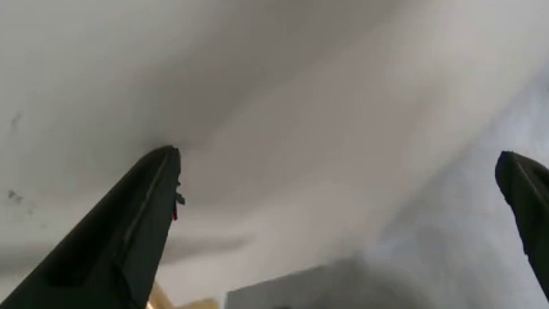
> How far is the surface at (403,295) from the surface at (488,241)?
around 6.4 inches
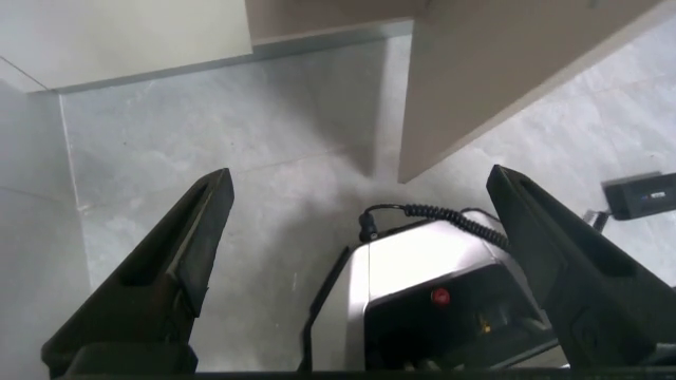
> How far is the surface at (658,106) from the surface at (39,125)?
around 60.9 inches
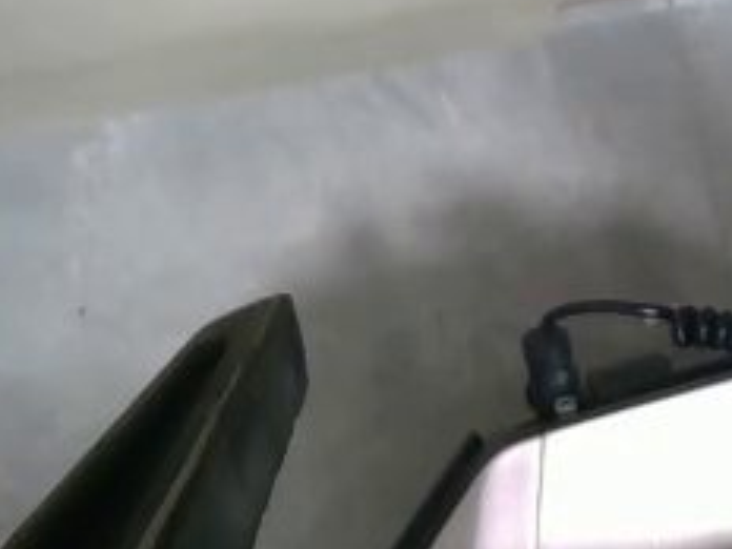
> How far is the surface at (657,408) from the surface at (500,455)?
around 3.2 inches
